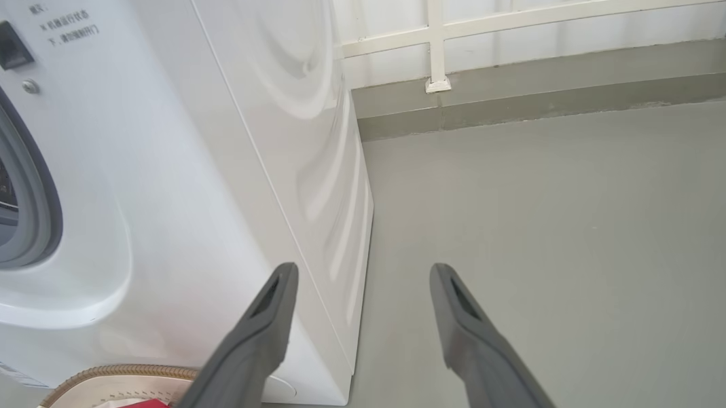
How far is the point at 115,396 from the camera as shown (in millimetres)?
370

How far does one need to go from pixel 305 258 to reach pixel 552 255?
1.451 feet

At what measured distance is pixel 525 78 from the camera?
931mm

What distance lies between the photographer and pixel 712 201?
1.859 feet

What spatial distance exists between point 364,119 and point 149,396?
2.412ft

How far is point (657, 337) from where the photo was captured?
41.1cm

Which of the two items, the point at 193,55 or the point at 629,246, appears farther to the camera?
the point at 629,246

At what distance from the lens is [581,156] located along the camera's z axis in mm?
730

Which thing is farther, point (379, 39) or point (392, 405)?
point (379, 39)

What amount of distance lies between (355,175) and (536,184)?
398mm

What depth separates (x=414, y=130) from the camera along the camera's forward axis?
0.902 m

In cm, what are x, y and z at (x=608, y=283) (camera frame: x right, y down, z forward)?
(36.0, 11.6, 48.4)

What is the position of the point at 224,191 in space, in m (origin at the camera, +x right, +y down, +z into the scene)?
(-0.080, -0.007, 0.187)

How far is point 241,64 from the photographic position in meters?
0.208

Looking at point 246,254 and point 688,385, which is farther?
point 688,385

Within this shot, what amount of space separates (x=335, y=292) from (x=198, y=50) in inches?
10.76

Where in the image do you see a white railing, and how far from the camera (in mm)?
(434, 36), 825 mm

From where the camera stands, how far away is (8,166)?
21.1 cm
